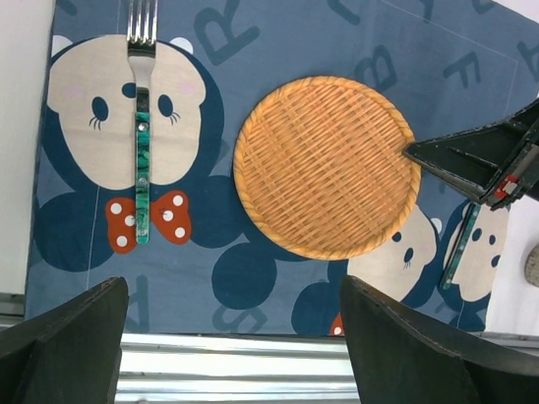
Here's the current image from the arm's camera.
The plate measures 18.6 centimeters across.
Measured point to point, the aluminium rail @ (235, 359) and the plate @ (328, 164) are 22.6 centimeters apart.
